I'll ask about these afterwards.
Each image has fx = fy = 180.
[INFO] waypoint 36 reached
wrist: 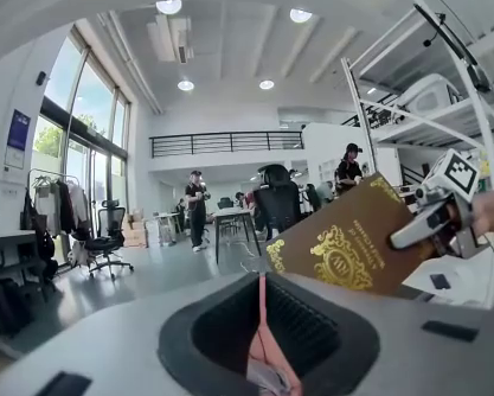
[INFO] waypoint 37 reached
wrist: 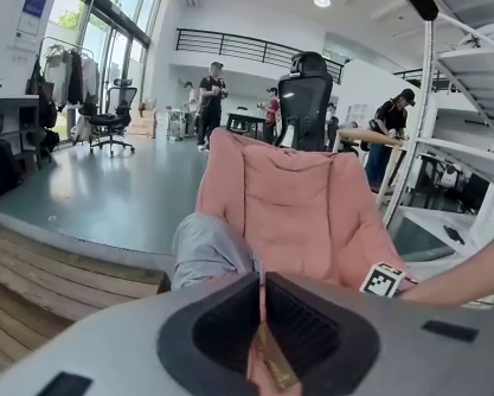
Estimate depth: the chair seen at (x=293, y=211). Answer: Depth: 2.1 feet.
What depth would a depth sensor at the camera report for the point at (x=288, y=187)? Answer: Roughly 2.1 feet.
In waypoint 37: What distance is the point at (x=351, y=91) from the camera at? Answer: I'd say 15.9 feet.
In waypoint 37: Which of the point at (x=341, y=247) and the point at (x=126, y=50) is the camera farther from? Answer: The point at (x=126, y=50) is deeper.
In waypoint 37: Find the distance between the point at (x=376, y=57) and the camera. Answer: It's roughly 16.2 feet from the lens.
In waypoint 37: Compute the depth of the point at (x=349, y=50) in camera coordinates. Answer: Depth: 16.3 feet.
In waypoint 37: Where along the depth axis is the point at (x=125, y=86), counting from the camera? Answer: Depth: 7.8 feet.
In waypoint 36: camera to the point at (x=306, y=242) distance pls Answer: About 0.7 feet from the camera.
